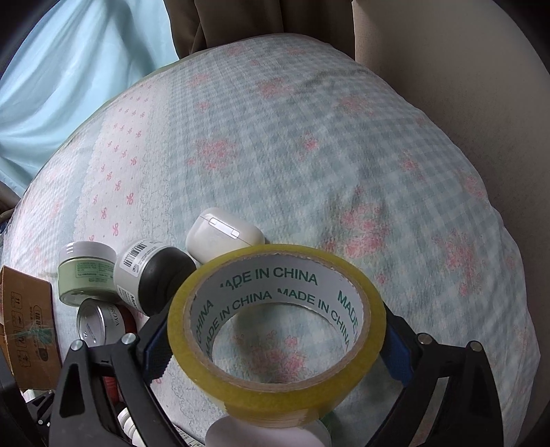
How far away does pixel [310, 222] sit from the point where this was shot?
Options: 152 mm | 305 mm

152 mm

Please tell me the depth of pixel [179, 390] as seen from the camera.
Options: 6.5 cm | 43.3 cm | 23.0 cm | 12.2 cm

12.2 cm

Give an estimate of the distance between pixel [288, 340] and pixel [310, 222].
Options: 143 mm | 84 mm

84 mm

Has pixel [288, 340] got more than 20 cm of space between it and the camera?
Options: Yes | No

No

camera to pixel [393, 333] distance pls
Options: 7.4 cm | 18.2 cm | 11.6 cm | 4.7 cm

7.4 cm

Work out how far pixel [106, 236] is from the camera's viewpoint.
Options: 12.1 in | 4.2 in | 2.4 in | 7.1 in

7.1 in

